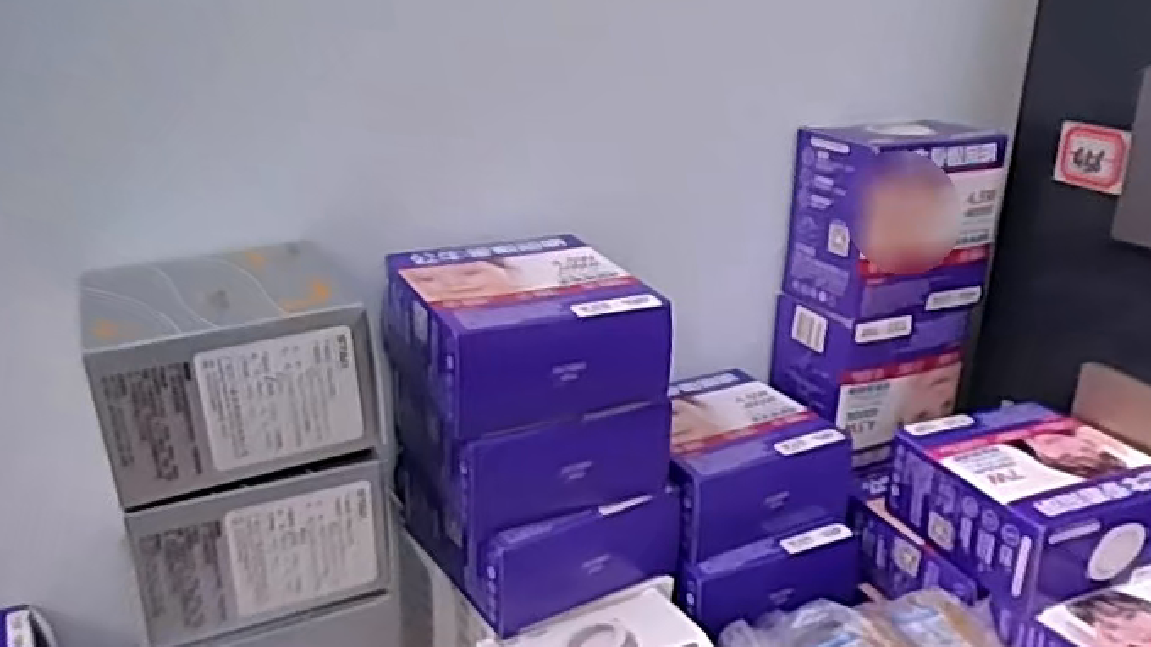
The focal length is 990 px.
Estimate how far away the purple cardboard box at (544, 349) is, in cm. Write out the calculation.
Edges: (384, 337), (672, 337)
True size ≈ 13.0 cm
Apparent size = 672 - 384 = 288 px
Depth = focal length * true size / apparent size = 990 * 13.0 / 288 = 44.7 cm
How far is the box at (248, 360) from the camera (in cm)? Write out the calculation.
Edges: (91, 398), (370, 326)
True size ≈ 11.5 cm
Apparent size = sqrt((370 - 91)^2 + (398 - 326)^2) = 288 px
Depth = focal length * true size / apparent size = 990 * 11.5 / 288 = 39.5 cm
